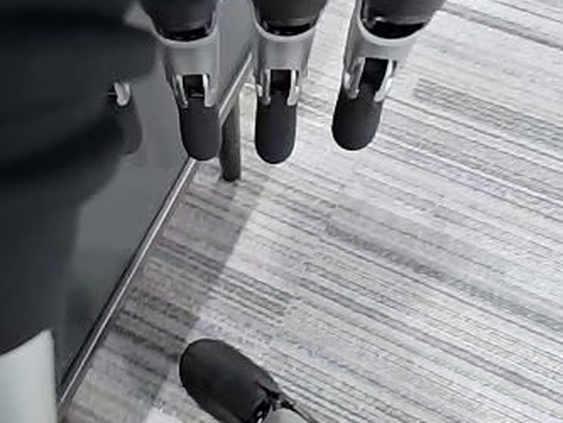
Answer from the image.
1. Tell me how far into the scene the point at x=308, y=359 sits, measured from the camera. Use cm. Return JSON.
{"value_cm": 54.1}
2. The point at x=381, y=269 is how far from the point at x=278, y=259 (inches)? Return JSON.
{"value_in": 4.3}
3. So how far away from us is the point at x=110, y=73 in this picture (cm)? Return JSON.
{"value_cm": 6.7}
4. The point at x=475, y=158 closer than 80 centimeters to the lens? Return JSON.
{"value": true}
